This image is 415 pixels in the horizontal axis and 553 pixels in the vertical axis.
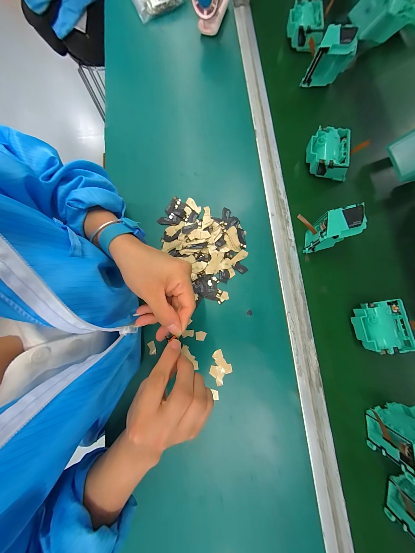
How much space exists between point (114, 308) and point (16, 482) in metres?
0.145

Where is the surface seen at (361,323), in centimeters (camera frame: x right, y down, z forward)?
(22.9, 7.0, 28.8)

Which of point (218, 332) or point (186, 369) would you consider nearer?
point (186, 369)

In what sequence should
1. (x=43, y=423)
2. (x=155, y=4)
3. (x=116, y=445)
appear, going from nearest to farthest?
(x=43, y=423)
(x=116, y=445)
(x=155, y=4)

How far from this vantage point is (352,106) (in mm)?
439

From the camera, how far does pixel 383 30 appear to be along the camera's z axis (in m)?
0.395

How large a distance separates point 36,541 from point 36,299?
27.4 cm

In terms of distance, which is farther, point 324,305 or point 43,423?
point 324,305

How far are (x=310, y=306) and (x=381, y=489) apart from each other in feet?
0.895

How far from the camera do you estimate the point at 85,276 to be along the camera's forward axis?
19.0 cm

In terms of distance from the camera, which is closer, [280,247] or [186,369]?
[186,369]

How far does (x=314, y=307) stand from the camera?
337 millimetres

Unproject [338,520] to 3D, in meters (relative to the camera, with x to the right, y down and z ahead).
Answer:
(0.178, 0.332, 0.265)

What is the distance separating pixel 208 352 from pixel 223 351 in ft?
0.081

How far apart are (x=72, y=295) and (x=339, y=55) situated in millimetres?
599

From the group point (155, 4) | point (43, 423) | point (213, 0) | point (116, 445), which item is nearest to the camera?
point (43, 423)

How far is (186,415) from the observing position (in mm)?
173

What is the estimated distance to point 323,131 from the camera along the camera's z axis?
1.131ft

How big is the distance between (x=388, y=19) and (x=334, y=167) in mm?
350

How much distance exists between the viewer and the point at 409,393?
11.30 inches

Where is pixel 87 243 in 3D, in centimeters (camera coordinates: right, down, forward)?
(-13.7, -3.8, 22.3)

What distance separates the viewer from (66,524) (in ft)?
0.642

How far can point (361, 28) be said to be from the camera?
398mm
